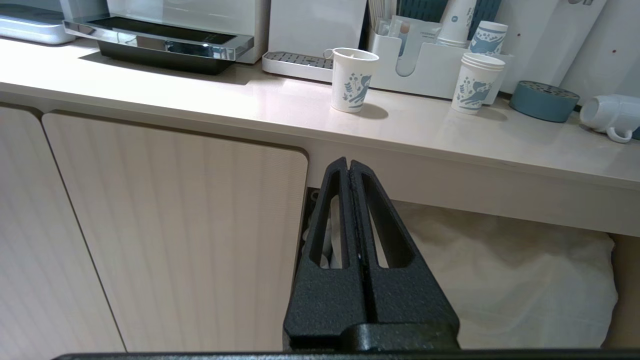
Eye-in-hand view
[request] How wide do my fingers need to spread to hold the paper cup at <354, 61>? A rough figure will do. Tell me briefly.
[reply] The width across the paper cup at <354, 61> works out to 6 cm.
